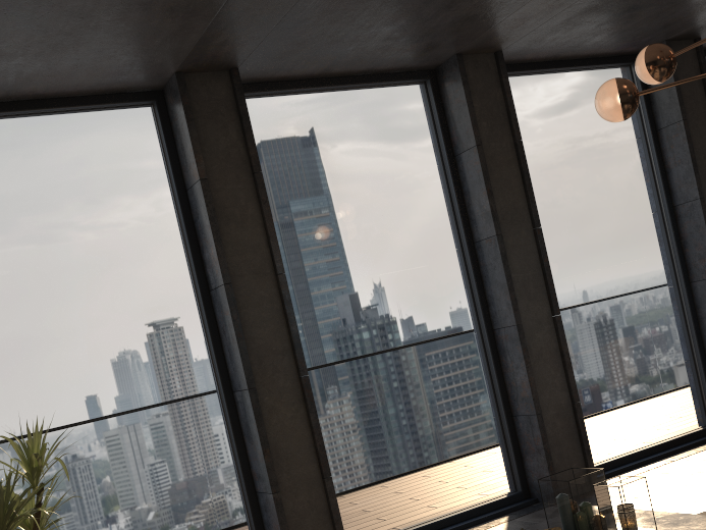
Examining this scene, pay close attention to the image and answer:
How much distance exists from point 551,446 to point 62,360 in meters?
3.15

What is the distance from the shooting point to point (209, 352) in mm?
5221

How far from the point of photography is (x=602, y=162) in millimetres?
6869

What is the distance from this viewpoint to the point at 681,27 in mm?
6699

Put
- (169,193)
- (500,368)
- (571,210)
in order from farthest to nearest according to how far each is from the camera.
(571,210), (500,368), (169,193)

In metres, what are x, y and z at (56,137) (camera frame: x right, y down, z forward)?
(-1.64, -0.70, 5.06)

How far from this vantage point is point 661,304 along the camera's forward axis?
691 centimetres

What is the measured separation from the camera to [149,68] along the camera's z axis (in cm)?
498

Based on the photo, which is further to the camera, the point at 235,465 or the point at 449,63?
the point at 449,63

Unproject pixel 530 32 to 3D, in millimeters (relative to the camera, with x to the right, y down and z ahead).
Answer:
(1129, -1471, 5965)

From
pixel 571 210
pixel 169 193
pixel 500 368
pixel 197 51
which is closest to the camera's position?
pixel 197 51

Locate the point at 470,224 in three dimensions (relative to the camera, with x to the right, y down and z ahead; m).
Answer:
(0.79, -0.27, 6.17)

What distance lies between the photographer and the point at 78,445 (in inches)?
189

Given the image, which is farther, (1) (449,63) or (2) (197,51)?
(1) (449,63)

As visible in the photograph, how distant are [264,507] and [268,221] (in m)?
1.64

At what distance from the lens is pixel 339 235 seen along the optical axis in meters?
5.75

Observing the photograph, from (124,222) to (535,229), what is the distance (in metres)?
2.69

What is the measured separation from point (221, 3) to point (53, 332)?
193 cm

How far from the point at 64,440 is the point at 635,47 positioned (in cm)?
497

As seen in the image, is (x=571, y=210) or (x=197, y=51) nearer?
(x=197, y=51)

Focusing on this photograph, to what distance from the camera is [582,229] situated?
6.67 m

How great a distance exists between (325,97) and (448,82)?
0.86m

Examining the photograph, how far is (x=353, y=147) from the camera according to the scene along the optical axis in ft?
19.4
